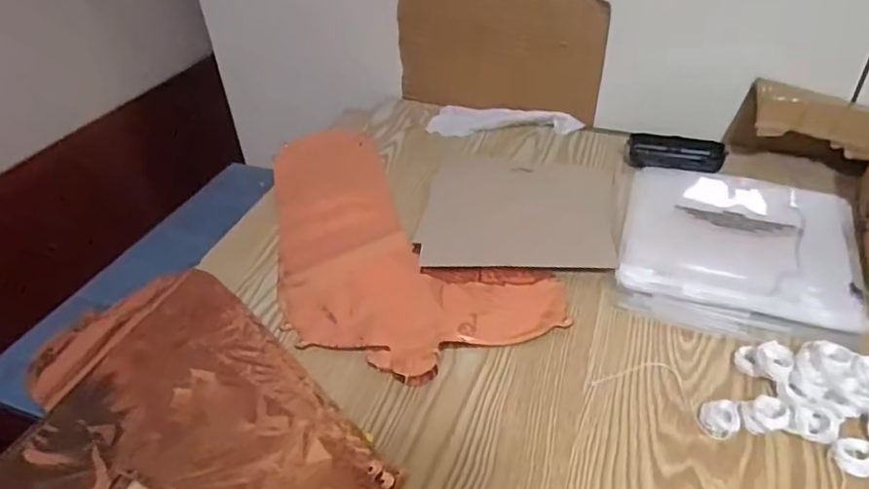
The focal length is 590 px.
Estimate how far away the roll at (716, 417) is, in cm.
44.1
